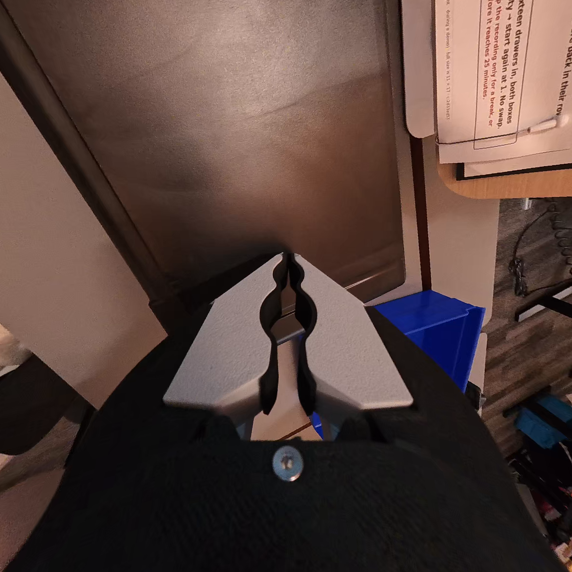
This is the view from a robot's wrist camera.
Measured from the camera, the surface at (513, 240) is 162.4 centimeters away.
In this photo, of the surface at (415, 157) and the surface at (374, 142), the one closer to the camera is the surface at (374, 142).
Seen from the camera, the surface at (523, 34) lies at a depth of 21.0 centimeters.
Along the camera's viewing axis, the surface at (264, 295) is 10.0 centimeters out.
